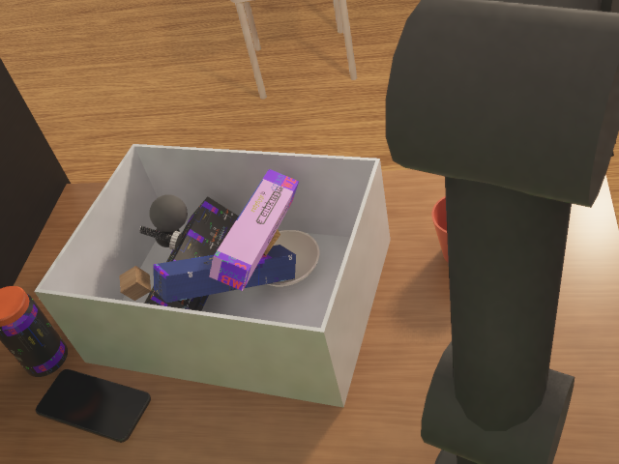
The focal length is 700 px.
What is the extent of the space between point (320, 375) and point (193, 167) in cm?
41.2

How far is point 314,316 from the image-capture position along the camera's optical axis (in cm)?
102.8

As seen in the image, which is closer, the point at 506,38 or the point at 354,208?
the point at 506,38

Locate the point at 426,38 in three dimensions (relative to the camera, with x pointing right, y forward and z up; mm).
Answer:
(64, 386, 107)

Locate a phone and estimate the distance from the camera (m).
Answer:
[94, 405], 0.981 m

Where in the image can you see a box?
(198, 282)

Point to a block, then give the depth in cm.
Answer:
(134, 283), 102.6 cm

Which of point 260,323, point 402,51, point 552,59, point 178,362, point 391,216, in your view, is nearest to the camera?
point 552,59

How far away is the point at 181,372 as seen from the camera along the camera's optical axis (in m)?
0.980

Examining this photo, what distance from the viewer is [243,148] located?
8.840 ft

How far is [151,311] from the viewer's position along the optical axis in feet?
2.878

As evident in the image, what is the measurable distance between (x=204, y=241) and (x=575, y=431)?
57.3cm

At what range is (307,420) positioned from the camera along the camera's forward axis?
36.12 inches

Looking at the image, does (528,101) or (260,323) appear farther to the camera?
(260,323)

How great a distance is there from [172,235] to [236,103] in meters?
1.944

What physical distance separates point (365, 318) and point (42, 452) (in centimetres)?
47.6

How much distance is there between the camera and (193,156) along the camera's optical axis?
42.80 inches

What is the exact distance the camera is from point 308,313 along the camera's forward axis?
1034 mm

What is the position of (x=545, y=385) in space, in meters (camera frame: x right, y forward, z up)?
(0.206, 0.613, -0.134)

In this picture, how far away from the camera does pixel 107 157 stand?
2.804 metres
